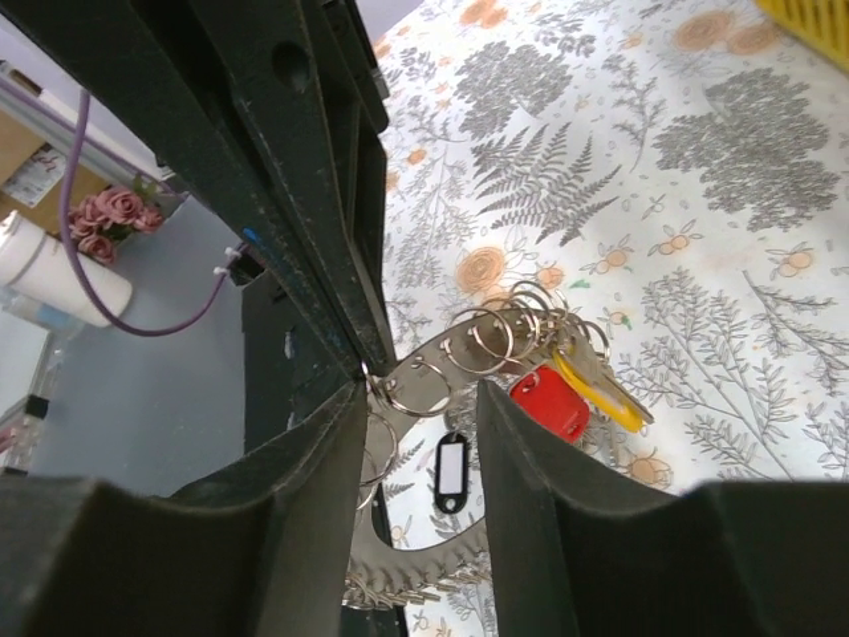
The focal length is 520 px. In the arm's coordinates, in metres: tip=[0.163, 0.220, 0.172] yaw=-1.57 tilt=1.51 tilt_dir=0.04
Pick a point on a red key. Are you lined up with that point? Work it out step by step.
Red key: at (544, 394)
Where the gripper would land if lowered straight down: (420, 391)
Error right in the picture ≈ 0.018 m
Error up in the picture ≈ 0.018 m
Picture right, in the arm's axes = (cos(yaw), sin(yaw)) = (cos(-1.57), sin(-1.57)) = (0.001, -1.000)
Picture up, in the arm's axes = (-sin(yaw), cos(yaw)) = (1.000, 0.001)
Move = error right × picture right + error up × picture up = 0.018 × (0.001, -1.000) + 0.018 × (1.000, 0.001) = (0.018, -0.018) m
Goal = tip + move = (0.163, 0.220) + (0.018, -0.018) = (0.181, 0.202) m
Distance to move = √(0.018² + (-0.018)²) = 0.025 m
Lined up (within 0.02 m)? 0.025 ≥ 0.02, so no
